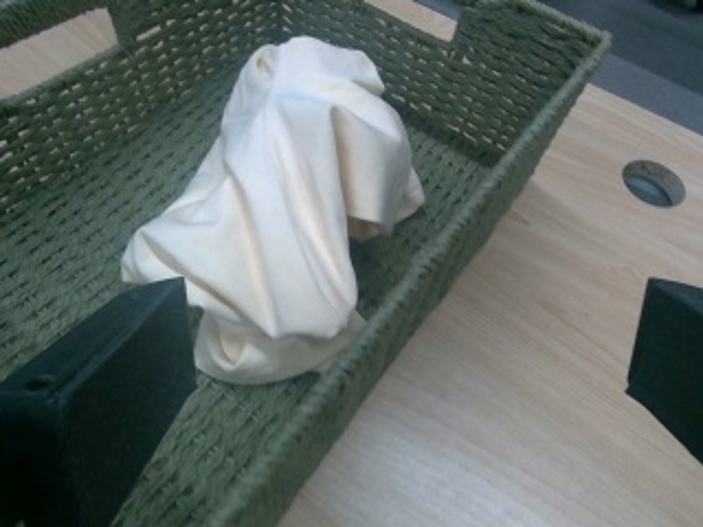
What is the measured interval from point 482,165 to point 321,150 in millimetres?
163

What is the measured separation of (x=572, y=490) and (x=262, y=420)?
16.7cm

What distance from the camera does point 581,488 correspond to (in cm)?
24.7

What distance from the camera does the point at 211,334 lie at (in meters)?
0.251

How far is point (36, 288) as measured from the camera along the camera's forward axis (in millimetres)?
289

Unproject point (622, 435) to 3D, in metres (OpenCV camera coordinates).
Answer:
(0.153, 0.097, 0.262)

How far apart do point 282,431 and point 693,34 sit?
6.721 feet

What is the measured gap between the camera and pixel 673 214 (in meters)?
0.350

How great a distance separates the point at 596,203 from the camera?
0.352 m

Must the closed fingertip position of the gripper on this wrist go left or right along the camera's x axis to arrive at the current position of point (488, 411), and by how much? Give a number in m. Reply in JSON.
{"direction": "right", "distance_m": 0.065}

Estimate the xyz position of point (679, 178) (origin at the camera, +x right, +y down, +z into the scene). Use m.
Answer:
(0.263, -0.068, 0.370)

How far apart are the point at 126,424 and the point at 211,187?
9.40 inches

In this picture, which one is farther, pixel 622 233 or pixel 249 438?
pixel 622 233

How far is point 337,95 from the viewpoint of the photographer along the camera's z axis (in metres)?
0.275

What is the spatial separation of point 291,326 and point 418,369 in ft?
0.300

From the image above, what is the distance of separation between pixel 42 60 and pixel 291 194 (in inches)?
12.21

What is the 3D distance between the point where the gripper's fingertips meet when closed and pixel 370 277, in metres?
0.191

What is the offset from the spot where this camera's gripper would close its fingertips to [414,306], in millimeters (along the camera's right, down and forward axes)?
(14, 12, 90)

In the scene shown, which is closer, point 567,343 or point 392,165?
point 392,165

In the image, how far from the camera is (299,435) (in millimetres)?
150

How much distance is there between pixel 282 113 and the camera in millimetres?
258

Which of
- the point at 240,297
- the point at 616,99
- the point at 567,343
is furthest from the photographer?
the point at 616,99

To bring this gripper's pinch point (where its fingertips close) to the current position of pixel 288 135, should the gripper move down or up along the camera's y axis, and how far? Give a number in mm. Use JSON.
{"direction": "up", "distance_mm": 74}

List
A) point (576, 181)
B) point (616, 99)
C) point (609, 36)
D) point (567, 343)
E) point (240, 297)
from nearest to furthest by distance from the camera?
point (240, 297)
point (609, 36)
point (567, 343)
point (576, 181)
point (616, 99)

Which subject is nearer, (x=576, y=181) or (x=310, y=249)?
(x=310, y=249)

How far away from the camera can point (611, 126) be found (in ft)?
1.310

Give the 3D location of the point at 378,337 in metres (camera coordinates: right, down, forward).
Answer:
(0.010, 0.026, 0.167)
